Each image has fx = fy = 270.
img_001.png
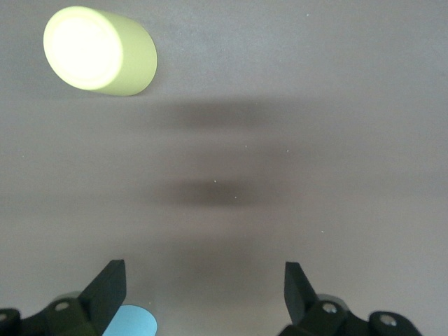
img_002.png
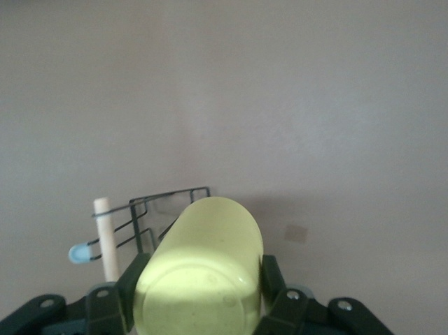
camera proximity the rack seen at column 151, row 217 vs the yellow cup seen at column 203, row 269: The yellow cup
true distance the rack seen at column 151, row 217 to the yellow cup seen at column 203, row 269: 345 mm
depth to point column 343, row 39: 377 mm
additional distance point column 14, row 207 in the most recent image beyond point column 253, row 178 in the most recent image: 82 mm
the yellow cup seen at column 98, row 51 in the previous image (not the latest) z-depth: 195 mm
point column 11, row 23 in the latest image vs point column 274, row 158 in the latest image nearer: Point column 274, row 158 in the latest image
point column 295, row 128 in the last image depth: 392 mm
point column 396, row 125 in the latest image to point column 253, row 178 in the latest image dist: 210 mm
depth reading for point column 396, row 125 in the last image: 367 mm
